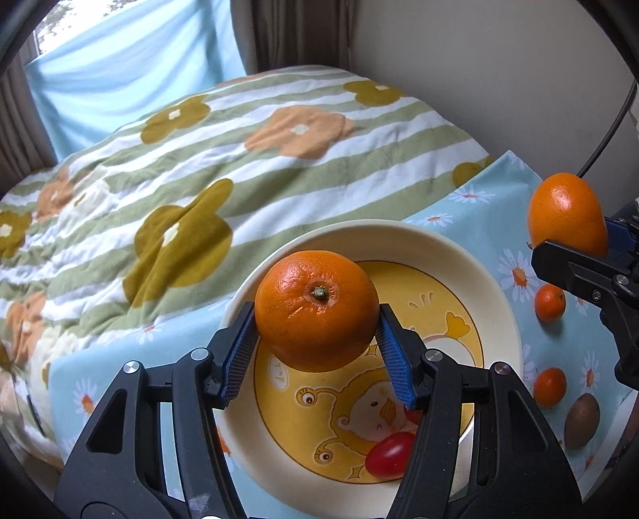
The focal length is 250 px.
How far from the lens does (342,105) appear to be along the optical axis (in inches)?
26.96

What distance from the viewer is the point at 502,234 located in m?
0.21

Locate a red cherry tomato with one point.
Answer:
(387, 453)

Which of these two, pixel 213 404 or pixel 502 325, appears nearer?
pixel 213 404

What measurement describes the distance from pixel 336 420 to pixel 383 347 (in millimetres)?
71

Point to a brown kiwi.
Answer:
[582,420]

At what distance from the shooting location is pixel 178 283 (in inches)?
14.30

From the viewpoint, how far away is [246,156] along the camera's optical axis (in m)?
0.54

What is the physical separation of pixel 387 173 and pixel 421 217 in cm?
30.2

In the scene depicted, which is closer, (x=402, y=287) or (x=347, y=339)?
(x=347, y=339)

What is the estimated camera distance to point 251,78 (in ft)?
2.61

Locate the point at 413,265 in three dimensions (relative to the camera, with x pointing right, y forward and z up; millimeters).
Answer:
(72, 177, -16)

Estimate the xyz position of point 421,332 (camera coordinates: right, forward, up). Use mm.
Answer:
(72, 154, -62)

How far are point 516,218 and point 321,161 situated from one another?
0.41 metres

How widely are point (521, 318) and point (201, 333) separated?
0.27 m

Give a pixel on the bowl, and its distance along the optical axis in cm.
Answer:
(459,283), 16.1 cm

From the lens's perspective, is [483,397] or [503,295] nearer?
[483,397]

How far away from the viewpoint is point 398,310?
0.538 ft

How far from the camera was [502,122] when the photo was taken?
0.57m

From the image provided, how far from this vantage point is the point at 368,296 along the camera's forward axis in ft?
0.32
